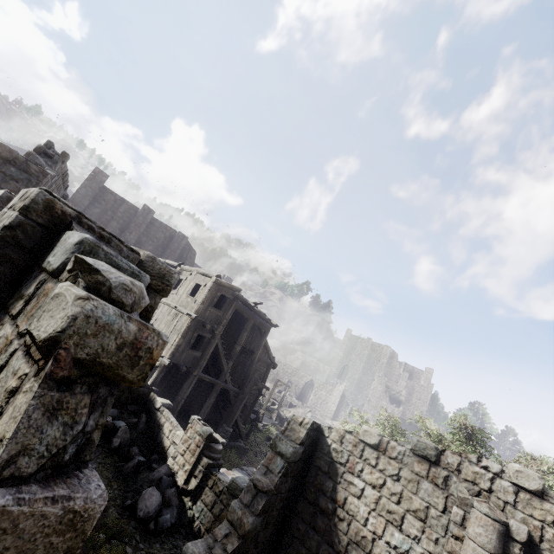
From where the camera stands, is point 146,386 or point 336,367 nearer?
point 146,386

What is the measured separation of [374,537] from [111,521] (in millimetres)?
7479

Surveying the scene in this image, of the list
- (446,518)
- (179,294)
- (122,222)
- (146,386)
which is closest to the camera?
(446,518)

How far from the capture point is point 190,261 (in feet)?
105

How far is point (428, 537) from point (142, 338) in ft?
30.2

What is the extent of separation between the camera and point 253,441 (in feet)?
74.9

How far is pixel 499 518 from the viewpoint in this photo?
6.23m

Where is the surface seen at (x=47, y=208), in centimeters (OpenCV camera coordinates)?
(-249, -75, 300)

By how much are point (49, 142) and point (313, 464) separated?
48.8ft

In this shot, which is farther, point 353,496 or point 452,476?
point 353,496

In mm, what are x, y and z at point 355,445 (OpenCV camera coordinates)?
(2486, 5342, 8789)

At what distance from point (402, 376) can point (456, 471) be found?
5969cm

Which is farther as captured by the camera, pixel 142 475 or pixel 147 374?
pixel 142 475

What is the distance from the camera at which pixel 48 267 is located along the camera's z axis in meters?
2.56

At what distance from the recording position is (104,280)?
2.22 m

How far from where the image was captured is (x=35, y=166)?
8.26 metres

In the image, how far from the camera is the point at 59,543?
5.26ft

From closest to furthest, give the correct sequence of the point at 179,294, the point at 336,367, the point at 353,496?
the point at 353,496 < the point at 179,294 < the point at 336,367

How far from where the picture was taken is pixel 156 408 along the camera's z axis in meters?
13.9

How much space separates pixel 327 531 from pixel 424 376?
66013 millimetres

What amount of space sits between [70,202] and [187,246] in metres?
11.2

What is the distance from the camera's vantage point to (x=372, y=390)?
171 ft

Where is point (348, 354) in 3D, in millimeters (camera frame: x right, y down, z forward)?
(16822, 18250, 65250)
